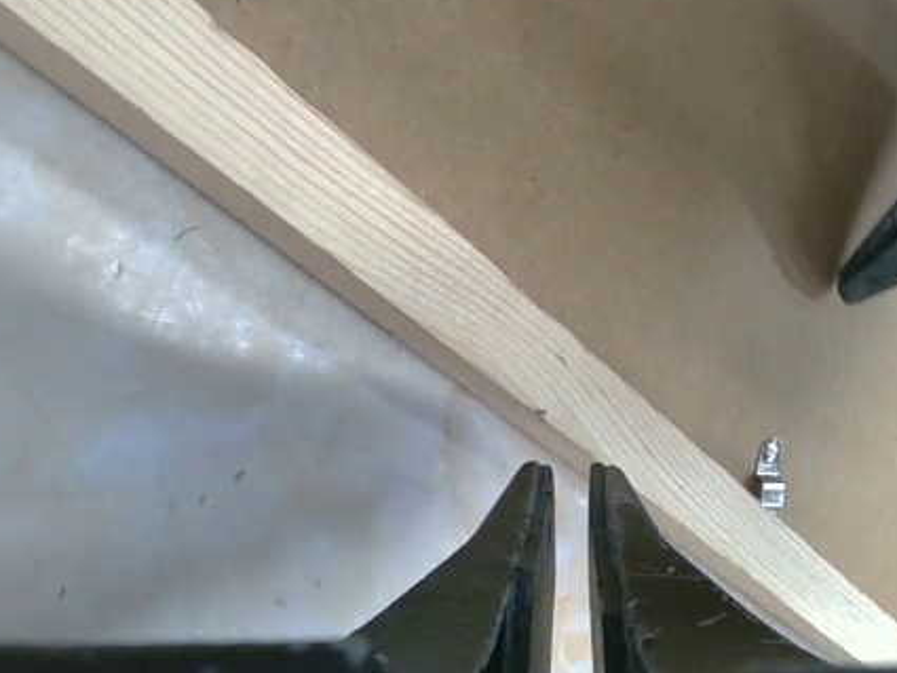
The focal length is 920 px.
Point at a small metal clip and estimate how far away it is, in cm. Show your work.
Position in the image: (771, 490)
Edges: (765, 440), (773, 511)
Size in the image = √((773 − 765)² + (511 − 440)²) = 71 px
Physical size ≈ 1.7 cm
Depth = focal length × physical size ÷ size in the image = 920 × 1.7 ÷ 71 = 22.0 cm
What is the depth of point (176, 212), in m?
0.128
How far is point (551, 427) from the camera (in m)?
0.156
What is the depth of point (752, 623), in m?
0.086
